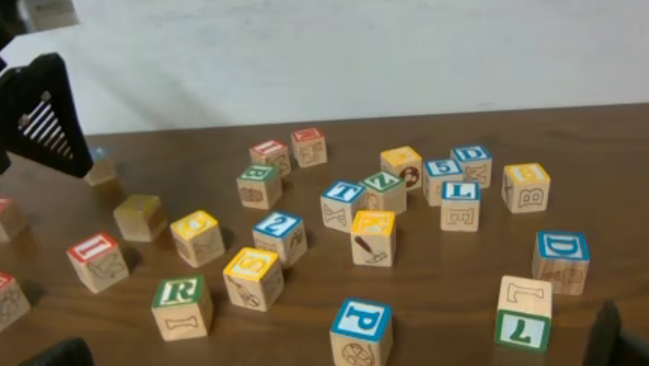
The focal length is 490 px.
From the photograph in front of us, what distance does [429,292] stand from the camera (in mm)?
340

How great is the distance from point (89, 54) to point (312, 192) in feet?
1.159

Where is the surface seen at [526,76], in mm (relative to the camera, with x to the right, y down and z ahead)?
(239, -126, 576)

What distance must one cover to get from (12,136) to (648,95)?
0.639 meters

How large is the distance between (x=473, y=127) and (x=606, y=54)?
171 millimetres

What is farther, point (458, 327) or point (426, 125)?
point (426, 125)

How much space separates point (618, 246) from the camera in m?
0.361

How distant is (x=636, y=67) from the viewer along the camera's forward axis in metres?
0.558

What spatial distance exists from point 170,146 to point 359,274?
1.134 feet

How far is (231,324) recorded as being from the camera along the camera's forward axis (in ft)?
1.095

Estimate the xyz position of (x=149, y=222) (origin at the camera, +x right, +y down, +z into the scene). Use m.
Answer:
(-0.151, 0.034, 0.425)

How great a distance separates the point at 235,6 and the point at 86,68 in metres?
0.213

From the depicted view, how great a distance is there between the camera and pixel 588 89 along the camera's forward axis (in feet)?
1.890

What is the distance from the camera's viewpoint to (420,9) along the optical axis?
0.552 m

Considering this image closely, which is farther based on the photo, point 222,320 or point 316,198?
point 316,198

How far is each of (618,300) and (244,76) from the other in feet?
1.526

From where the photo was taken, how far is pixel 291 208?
0.454 meters

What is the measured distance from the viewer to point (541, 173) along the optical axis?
0.399 metres

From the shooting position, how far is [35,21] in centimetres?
32.7

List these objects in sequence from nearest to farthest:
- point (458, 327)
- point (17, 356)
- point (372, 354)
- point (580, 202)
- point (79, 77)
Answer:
point (372, 354) < point (458, 327) < point (17, 356) < point (580, 202) < point (79, 77)

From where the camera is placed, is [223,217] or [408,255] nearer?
[408,255]

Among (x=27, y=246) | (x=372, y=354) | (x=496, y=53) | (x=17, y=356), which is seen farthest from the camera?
(x=496, y=53)

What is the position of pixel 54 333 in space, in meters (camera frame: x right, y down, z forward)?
(-0.190, 0.107, 0.344)
